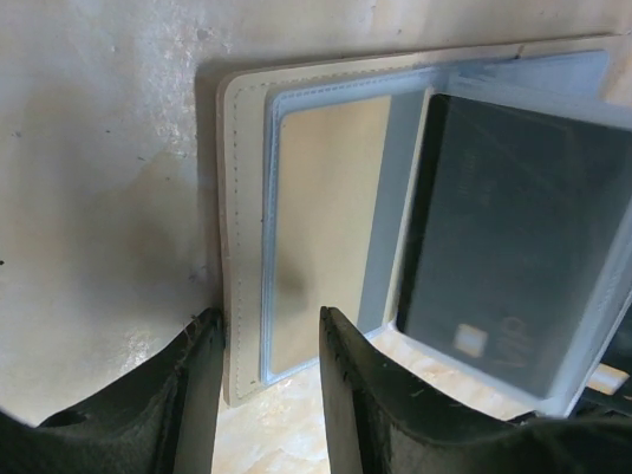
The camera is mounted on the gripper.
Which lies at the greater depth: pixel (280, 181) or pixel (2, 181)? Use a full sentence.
In this photo, of pixel (280, 181) and pixel (2, 181), the more distant one is pixel (280, 181).
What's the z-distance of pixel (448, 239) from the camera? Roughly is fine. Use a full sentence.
The scene depth at pixel (448, 239) is 163 mm.
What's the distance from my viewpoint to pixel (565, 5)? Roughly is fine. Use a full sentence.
The estimated depth of pixel (565, 5) from the camera is 171 mm.
